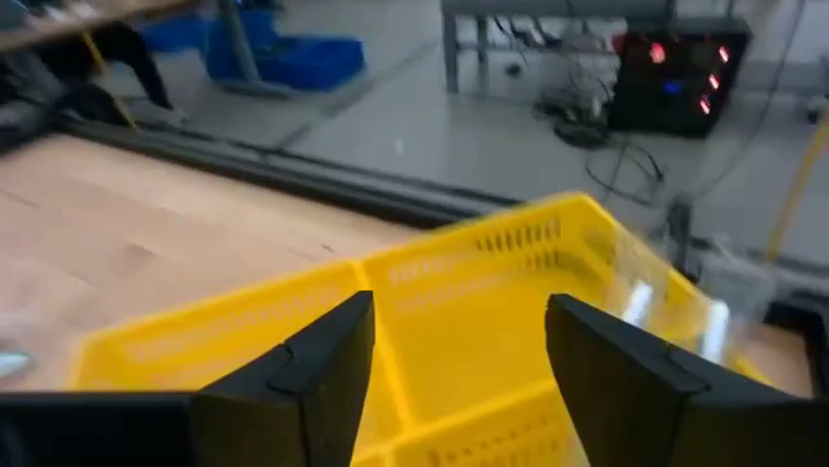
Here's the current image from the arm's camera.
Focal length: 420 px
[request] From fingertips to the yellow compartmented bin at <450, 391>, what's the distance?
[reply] Looks like 5.8 in.
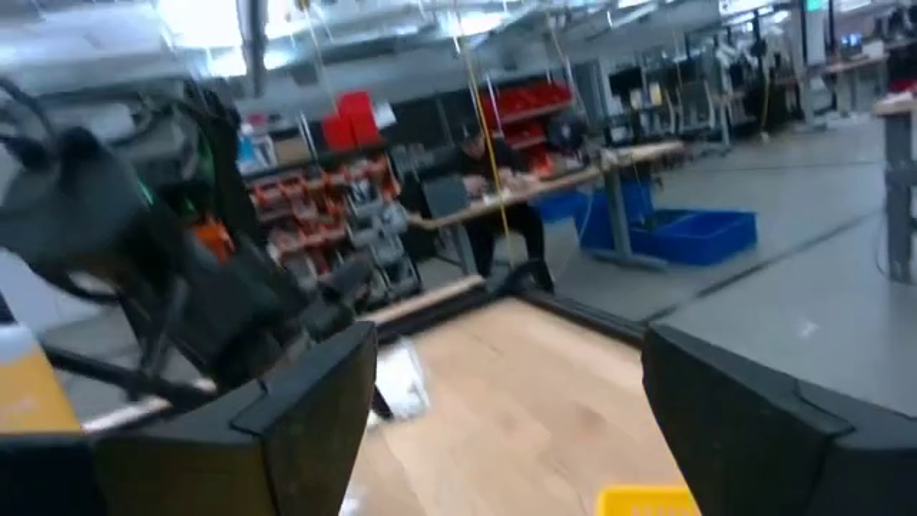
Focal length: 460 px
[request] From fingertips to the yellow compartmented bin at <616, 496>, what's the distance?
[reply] Looks like 9.5 in.
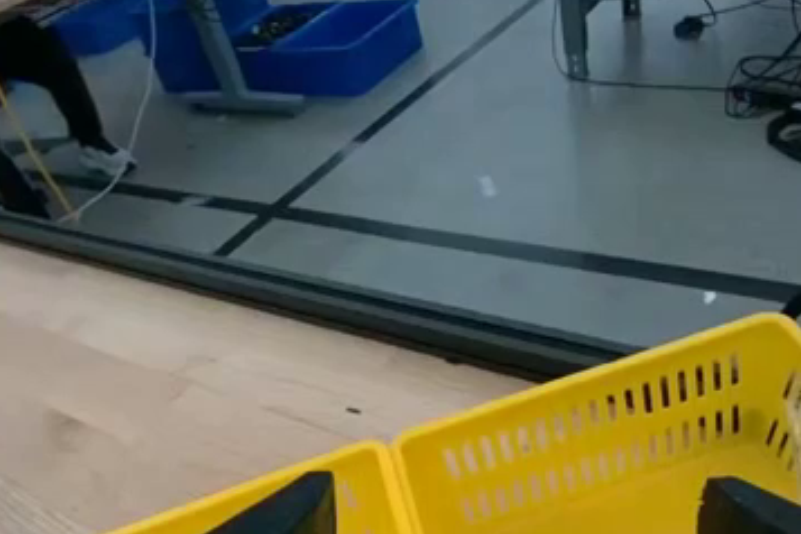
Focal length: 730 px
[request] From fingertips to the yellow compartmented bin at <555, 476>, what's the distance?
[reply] Looks like 7.2 in.
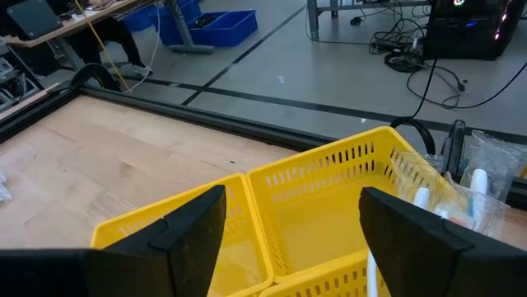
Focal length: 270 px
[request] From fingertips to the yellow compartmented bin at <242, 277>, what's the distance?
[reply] Looks like 6.9 in.
